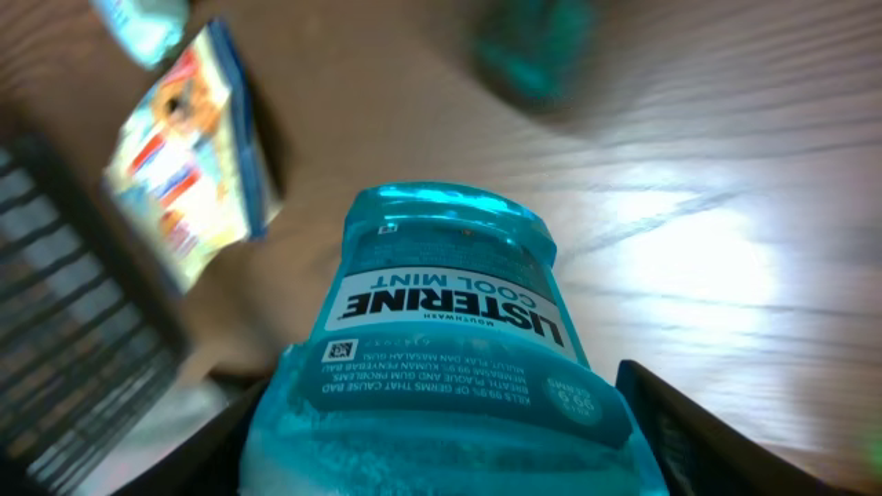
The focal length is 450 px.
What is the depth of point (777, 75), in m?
0.162
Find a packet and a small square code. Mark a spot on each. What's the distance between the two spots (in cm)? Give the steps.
Packet: at (195, 194), depth ≈ 31.8 cm
Small square code: at (341, 349), depth ≈ 7.7 cm
Difference across the image ≈ 16.6 cm
Depth difference = 31.8 - 7.7 = 24.1 cm
Total distance = sqrt(difference across the image^2 + depth difference^2) = sqrt(16.6^2 + 24.1^2) = 29.3 cm
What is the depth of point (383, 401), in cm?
6.7
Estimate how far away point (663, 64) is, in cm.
17.7
